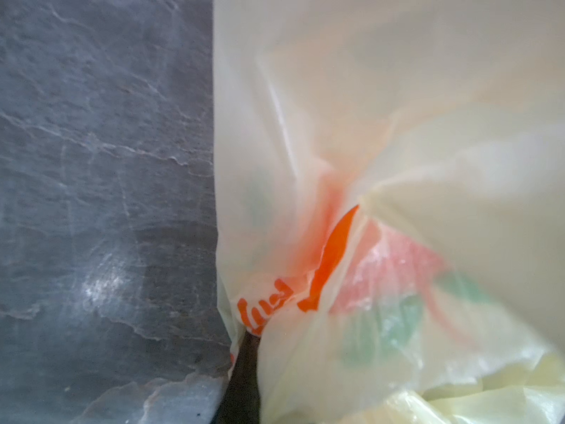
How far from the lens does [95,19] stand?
67 mm

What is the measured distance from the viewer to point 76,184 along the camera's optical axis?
0.232 ft

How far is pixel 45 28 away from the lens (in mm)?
62

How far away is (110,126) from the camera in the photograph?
0.236 feet

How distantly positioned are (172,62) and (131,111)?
0.021m

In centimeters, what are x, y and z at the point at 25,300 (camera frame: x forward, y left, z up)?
(7.0, 8.3, -2.7)

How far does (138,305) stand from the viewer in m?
0.083

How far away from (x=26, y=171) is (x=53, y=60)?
0.033m

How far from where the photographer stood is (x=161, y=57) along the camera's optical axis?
0.074 m

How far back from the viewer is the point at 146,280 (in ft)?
0.271

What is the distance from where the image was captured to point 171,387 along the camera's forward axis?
92mm

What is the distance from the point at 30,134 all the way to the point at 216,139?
56 mm

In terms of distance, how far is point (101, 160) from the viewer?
72mm

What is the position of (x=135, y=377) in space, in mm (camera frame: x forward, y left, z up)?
(86, 56, -58)

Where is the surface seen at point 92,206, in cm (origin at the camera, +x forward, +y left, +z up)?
(7.3, 6.3, 0.2)

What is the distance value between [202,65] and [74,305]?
0.089 m

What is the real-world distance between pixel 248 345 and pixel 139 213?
5.8cm

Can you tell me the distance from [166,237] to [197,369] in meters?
0.052
